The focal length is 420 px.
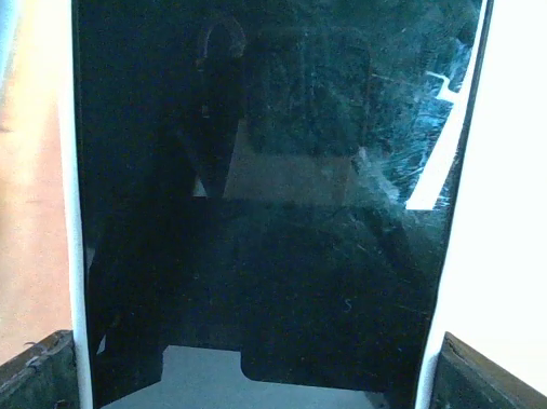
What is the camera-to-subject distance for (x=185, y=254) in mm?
84

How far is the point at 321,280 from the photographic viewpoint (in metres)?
0.084

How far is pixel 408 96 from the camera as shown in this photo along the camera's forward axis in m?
0.079

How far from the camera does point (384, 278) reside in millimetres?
82

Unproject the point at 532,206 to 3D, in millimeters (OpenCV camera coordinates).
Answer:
(91, 1, 154)

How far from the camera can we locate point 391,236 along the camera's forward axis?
0.082m

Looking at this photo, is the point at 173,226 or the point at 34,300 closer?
the point at 173,226

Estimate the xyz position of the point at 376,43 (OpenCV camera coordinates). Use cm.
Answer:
(1.9, -2.9, 7.8)

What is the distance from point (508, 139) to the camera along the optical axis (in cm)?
15.3

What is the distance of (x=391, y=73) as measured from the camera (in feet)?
0.257

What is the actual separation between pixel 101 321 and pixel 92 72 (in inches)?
1.91

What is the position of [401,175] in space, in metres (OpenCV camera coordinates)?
(0.024, -0.005, 0.080)

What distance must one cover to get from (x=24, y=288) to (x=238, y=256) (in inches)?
5.25

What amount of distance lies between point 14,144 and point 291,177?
141 mm

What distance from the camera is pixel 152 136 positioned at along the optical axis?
80 mm

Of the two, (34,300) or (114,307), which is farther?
(34,300)

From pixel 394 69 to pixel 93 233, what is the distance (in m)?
0.065

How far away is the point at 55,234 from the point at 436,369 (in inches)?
5.90

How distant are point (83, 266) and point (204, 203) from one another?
27mm

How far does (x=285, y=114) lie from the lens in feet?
0.260
